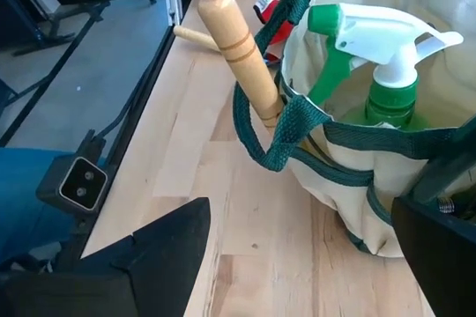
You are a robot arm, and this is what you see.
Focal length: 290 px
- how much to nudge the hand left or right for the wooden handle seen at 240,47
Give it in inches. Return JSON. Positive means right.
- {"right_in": -1.1}
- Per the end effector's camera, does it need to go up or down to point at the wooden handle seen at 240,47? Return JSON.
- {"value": "up"}
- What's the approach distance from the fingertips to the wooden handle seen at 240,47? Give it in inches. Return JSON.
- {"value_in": 1.1}
